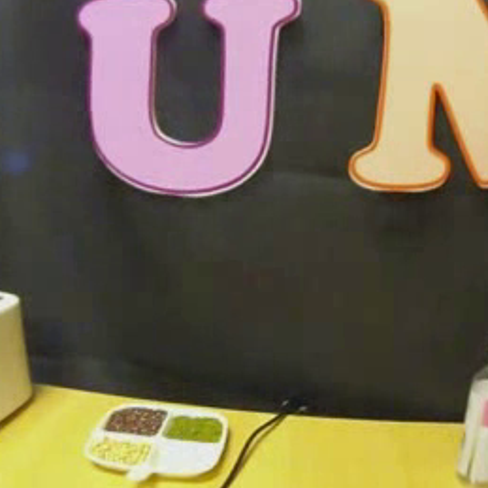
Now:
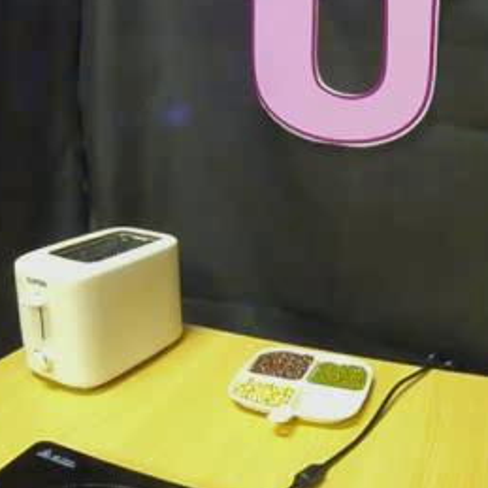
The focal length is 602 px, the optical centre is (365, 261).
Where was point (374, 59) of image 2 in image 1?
[211, 105]
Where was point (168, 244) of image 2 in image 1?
[11, 303]
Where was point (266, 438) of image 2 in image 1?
out of view
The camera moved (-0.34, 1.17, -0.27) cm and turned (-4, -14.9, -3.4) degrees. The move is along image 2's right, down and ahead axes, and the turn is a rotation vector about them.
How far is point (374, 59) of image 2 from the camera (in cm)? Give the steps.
Same point in image 1: (211, 105)
Lens distortion: too large to triangulate
Depth ≈ 71.1 cm
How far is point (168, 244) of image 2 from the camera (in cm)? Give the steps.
Same point in image 1: (11, 303)
Lens distortion: too large to triangulate
Depth ≈ 74.7 cm
